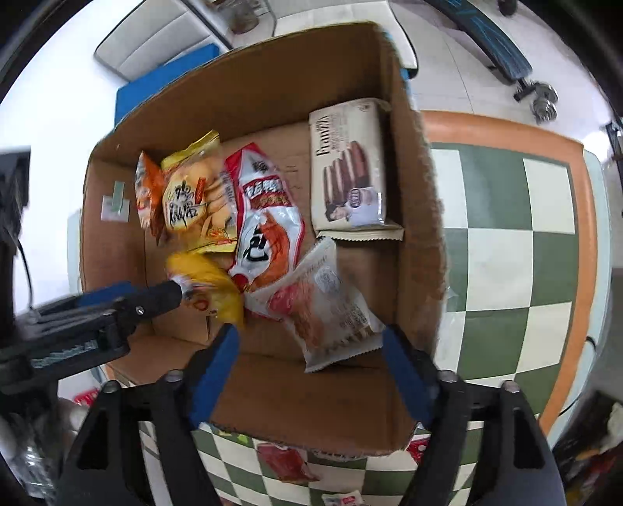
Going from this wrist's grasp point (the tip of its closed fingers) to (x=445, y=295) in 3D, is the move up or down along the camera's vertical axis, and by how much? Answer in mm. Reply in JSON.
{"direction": "up", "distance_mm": 23}

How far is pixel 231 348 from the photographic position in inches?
3.98

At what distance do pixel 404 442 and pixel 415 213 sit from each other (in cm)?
11.9

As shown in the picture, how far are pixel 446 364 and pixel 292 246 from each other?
0.581 feet

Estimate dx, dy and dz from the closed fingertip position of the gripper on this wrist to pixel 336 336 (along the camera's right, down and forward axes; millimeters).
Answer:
(18, 20, 47)

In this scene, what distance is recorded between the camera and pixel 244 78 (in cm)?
12.9

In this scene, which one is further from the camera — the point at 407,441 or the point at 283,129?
the point at 283,129

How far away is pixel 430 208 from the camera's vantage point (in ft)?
0.280

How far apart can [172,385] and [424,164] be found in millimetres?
126

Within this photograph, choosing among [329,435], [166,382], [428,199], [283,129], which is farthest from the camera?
[283,129]

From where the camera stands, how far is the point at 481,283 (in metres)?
0.170

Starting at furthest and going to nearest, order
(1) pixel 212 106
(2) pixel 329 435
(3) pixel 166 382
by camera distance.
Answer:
(1) pixel 212 106 > (2) pixel 329 435 > (3) pixel 166 382

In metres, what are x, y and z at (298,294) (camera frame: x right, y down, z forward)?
(-0.010, 0.025, 0.185)

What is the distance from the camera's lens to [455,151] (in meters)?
0.168

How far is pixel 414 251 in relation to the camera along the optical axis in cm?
12.3

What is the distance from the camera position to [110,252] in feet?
0.719

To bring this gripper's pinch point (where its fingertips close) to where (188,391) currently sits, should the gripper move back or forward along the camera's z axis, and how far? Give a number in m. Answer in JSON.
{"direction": "back", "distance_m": 0.064}

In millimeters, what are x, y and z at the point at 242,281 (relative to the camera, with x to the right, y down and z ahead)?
(-63, 17, 211)

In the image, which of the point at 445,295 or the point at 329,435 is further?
the point at 329,435

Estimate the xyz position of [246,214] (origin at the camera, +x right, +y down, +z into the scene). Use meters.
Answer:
(-0.057, -0.042, 0.201)

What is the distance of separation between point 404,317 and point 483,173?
14.8 centimetres

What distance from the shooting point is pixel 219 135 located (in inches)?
7.90

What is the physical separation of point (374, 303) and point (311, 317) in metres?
0.052

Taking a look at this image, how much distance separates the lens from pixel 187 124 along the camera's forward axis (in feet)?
0.566

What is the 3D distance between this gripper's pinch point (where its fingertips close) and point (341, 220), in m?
0.074

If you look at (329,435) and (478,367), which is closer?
(329,435)

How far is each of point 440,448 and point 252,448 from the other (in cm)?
32.4
